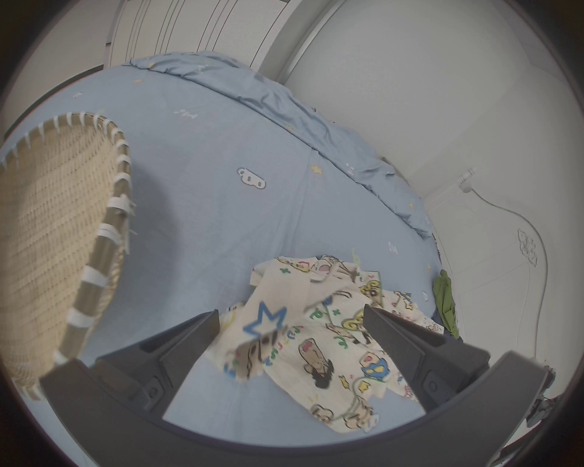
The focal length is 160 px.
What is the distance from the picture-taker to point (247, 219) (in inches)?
8.09

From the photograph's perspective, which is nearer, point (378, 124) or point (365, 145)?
point (365, 145)

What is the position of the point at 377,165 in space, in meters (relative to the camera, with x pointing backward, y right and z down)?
(-0.558, 0.342, -0.275)

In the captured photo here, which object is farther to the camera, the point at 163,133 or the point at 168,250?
the point at 163,133

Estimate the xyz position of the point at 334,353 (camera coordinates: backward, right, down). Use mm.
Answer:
(-162, 52, 147)

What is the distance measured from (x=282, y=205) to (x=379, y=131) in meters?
1.505

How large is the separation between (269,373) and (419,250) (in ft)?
2.371

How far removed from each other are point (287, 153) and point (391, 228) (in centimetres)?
39.6

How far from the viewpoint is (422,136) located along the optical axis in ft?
3.504

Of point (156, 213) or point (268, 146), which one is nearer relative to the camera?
point (156, 213)

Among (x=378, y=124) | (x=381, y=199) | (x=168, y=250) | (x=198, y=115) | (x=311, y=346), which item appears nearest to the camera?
(x=168, y=250)

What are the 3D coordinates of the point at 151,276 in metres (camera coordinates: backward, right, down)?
(-0.116, -0.133, 0.041)

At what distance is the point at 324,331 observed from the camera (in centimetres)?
17.1

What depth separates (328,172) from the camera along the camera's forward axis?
1.350 ft

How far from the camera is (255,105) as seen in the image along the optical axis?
39.3 cm

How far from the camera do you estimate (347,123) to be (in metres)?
1.187

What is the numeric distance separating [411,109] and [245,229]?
5.604 ft

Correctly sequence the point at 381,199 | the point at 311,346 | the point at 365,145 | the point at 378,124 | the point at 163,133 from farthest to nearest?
the point at 378,124, the point at 365,145, the point at 381,199, the point at 163,133, the point at 311,346

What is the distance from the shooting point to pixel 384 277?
0.316 meters

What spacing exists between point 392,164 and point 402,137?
28.7cm

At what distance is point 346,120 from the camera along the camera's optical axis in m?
1.165

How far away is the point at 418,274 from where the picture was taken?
1.448ft
